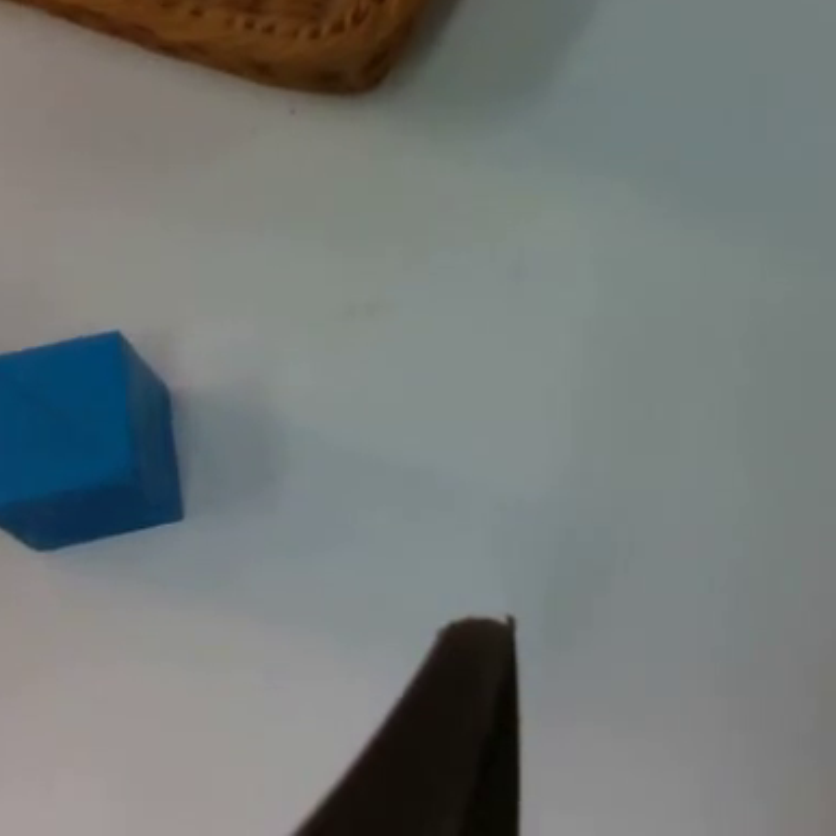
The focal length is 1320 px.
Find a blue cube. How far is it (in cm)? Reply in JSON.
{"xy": [72, 442], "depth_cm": 40.3}
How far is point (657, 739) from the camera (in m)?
0.408
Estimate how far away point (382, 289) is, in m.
0.475
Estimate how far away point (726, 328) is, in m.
0.463
